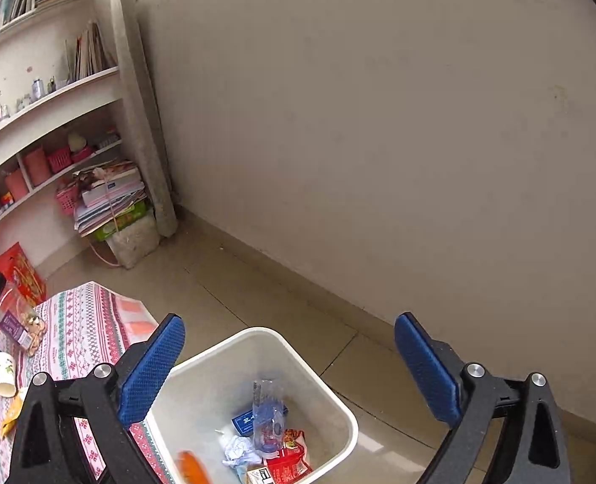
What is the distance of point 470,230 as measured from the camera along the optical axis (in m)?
0.32

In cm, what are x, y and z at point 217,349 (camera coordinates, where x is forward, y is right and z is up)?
(33.0, -11.2, -15.1)

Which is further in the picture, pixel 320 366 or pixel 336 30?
pixel 320 366

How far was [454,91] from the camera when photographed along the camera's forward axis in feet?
0.79

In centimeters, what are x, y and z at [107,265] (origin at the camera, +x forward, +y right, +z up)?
(89.9, -82.4, -10.0)

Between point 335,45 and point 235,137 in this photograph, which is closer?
point 335,45

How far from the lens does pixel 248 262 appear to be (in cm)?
84.0

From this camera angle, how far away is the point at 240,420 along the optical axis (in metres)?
0.41

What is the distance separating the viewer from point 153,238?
3.048ft

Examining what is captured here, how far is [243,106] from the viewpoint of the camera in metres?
0.51

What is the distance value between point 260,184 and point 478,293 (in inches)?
20.26

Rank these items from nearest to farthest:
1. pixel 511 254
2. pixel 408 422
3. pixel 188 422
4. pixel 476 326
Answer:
1. pixel 511 254
2. pixel 188 422
3. pixel 476 326
4. pixel 408 422

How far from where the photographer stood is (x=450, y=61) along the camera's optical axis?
8.68 inches

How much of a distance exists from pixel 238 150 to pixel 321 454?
682mm

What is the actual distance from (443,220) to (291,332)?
1.500 feet

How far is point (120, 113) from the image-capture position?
73.4cm

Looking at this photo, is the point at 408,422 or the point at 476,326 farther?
the point at 408,422

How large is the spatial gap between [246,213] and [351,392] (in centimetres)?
53.4

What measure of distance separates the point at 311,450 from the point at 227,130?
0.72 m

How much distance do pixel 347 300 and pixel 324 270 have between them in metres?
0.09

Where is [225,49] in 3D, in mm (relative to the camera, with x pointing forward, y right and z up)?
(445, -157, 429)

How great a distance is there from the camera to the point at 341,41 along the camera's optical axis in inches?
11.71

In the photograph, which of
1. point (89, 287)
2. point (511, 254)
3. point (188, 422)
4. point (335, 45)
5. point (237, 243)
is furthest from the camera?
point (237, 243)
